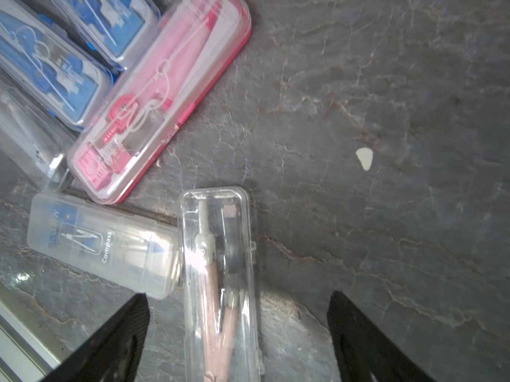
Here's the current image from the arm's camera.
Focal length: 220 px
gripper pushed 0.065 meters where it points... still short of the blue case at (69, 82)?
Yes.
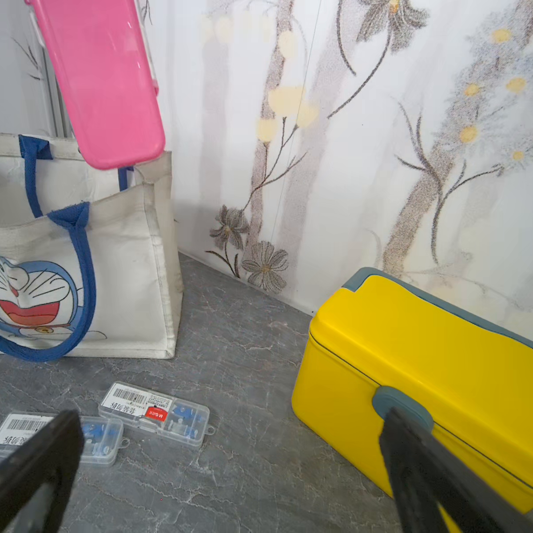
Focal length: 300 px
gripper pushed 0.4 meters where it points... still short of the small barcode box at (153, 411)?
No.
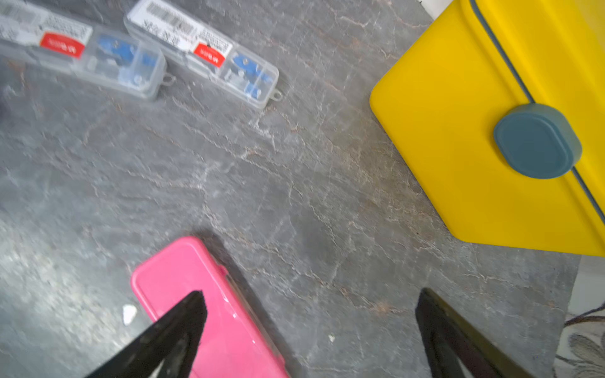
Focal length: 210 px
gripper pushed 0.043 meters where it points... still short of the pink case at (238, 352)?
No.
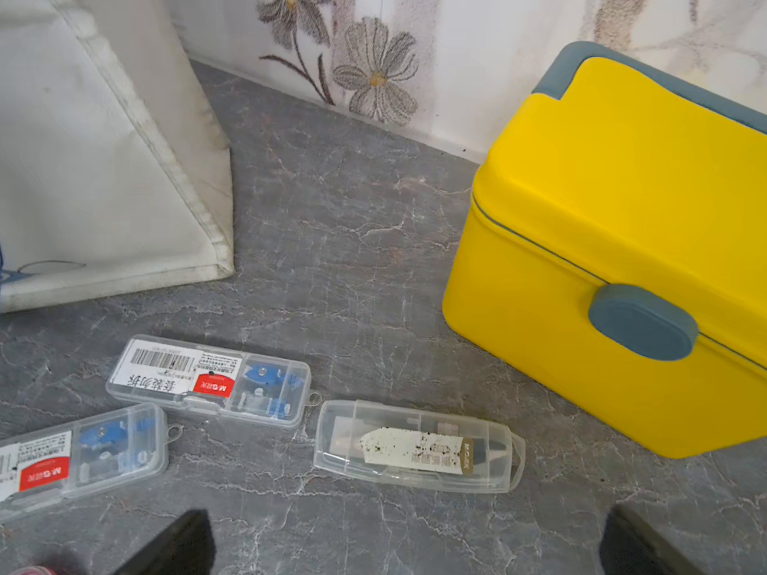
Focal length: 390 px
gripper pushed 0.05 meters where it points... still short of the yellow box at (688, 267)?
Yes.
